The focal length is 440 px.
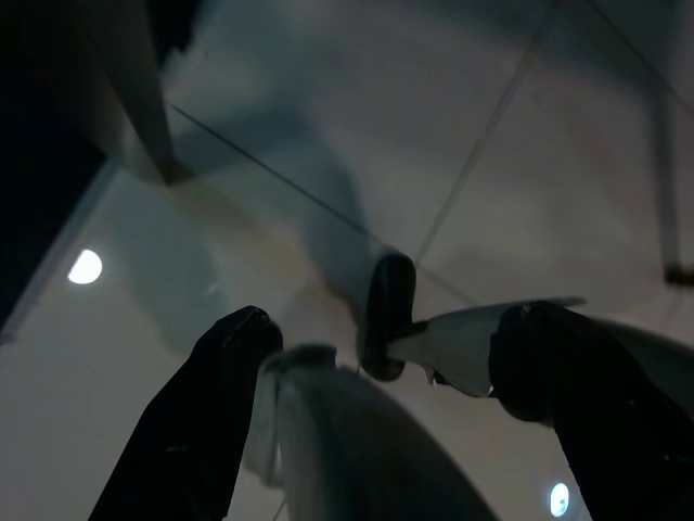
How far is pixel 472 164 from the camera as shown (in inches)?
28.63

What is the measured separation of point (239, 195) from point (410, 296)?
282 millimetres

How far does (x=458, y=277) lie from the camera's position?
28.75 inches

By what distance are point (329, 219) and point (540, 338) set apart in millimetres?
555

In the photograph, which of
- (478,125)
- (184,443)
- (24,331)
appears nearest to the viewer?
(184,443)

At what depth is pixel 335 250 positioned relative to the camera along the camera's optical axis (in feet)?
2.145

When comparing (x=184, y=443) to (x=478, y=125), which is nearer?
(x=184, y=443)

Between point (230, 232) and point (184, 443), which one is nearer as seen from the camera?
point (184, 443)

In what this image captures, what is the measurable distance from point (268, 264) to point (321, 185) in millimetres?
137

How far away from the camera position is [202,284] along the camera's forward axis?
1.956 ft

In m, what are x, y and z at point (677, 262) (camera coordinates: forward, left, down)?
(0.960, -0.689, 0.005)

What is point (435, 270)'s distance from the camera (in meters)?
0.713

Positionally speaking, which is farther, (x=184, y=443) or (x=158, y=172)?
(x=158, y=172)

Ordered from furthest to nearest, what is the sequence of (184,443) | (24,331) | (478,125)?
(478,125), (24,331), (184,443)

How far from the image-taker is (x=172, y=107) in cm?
57.0

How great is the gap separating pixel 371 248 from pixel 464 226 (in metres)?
0.168

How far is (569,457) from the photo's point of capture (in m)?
0.092

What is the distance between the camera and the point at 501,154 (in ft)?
2.470

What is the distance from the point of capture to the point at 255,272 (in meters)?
0.617

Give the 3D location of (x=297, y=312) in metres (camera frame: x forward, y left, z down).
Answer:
(0.639, 0.086, 0.075)

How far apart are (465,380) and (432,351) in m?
0.068

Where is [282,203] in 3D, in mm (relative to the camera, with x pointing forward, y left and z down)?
(625, 105, -79)

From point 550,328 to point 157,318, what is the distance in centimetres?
57.5
